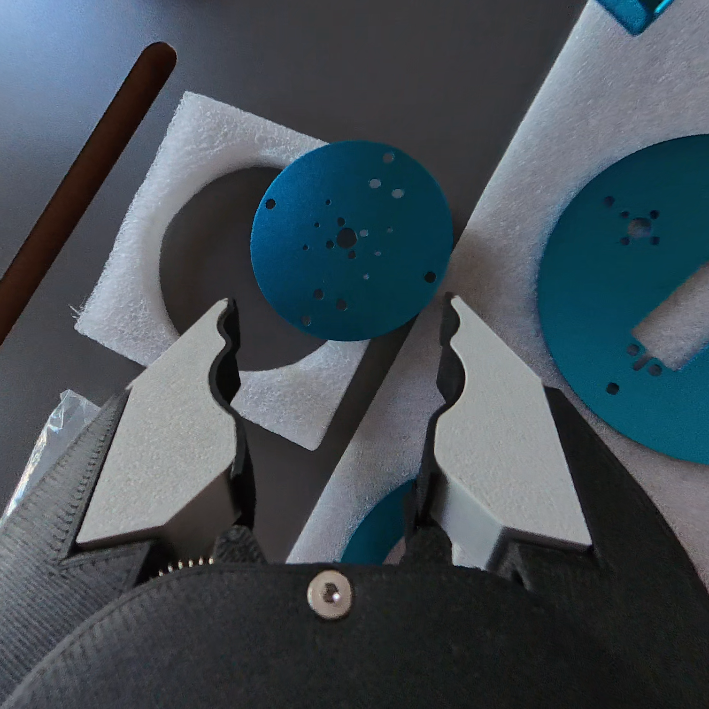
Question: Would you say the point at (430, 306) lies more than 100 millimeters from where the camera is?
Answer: Yep.

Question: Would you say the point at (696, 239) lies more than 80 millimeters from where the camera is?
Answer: Yep.

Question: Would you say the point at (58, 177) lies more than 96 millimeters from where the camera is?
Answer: Yep.

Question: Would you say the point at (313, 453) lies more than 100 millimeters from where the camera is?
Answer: Yep.

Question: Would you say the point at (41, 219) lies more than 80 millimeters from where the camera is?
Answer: Yep.

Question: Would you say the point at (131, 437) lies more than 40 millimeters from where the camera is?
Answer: Yep.

